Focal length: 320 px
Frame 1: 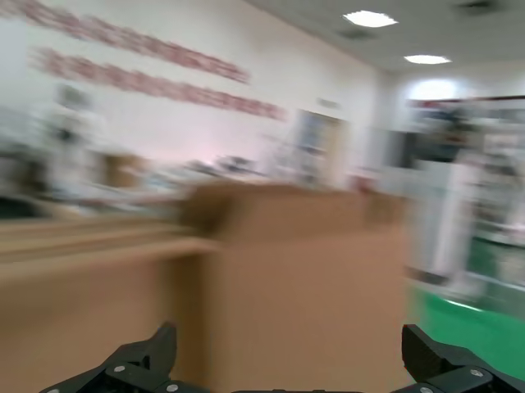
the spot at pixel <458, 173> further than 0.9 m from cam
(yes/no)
yes
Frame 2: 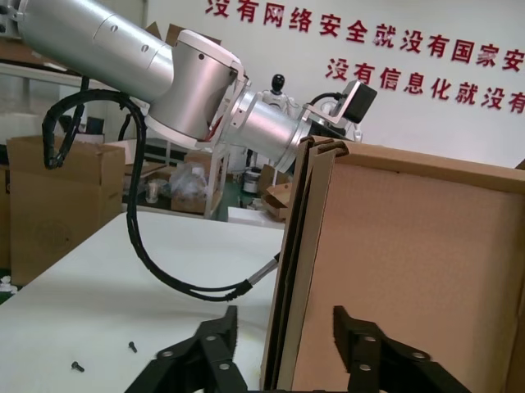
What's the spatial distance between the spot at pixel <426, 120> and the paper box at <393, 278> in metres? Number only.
4.6
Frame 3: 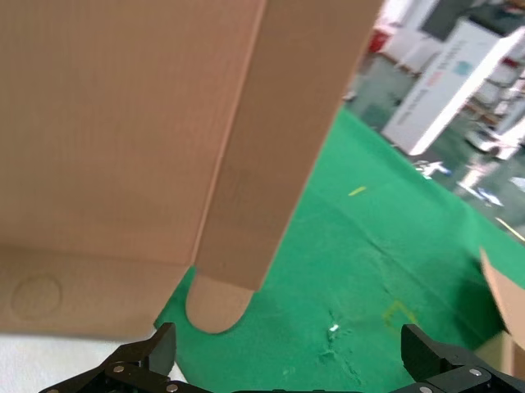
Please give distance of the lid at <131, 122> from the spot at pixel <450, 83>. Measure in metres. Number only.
2.3
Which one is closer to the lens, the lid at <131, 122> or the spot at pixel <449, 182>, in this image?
lid at <131, 122>
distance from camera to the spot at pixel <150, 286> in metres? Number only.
0.2
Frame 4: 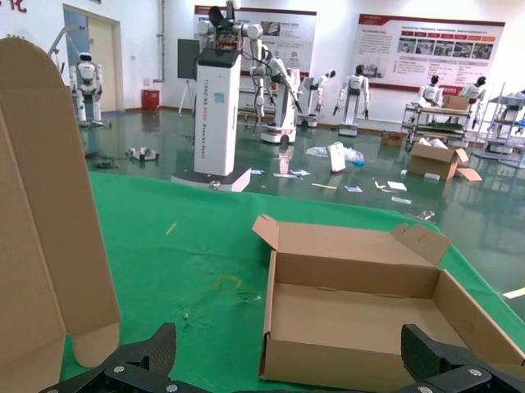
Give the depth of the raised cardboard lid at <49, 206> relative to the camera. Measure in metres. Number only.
0.3
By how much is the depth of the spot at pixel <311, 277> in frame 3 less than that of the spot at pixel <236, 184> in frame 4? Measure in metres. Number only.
2.3
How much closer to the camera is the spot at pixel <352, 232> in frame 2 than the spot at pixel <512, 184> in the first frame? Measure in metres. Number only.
3.9
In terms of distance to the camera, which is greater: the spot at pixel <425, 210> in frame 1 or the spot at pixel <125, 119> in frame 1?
spot at pixel <125, 119> in frame 1
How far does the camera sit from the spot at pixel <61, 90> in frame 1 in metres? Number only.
3.7
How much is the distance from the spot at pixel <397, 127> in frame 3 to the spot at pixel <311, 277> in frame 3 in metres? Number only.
2.3
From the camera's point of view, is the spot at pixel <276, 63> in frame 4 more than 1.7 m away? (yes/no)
yes
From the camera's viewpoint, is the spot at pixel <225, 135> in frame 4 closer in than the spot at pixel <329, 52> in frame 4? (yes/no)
yes
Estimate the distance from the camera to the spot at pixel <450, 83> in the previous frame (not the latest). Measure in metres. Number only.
2.0
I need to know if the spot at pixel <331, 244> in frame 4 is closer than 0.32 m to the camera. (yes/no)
no
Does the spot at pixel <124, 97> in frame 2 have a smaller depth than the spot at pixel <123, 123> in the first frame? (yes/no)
yes
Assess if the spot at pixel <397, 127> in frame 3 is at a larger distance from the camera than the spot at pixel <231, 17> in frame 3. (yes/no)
yes
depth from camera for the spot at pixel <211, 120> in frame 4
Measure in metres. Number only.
2.5
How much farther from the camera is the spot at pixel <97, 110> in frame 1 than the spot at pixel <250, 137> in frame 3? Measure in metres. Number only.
3.7
